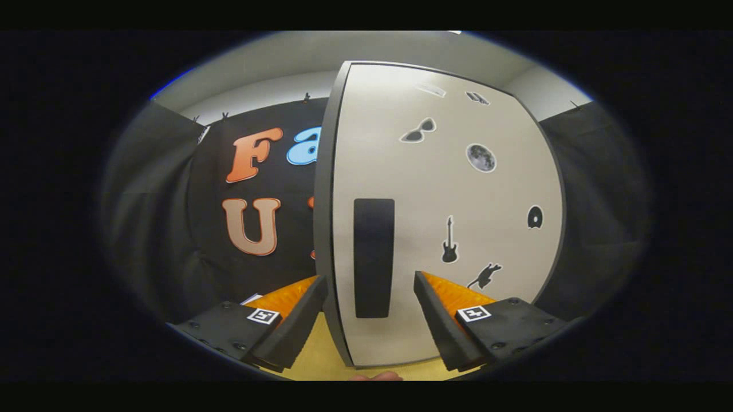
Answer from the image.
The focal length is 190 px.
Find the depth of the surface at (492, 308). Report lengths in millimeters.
74 millimeters
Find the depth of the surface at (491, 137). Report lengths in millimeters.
249 millimeters
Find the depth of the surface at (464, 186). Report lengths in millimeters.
246 millimeters
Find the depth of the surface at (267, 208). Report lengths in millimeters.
745 millimeters
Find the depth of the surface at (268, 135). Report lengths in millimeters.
769 millimeters
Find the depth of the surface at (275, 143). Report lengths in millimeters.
767 millimeters
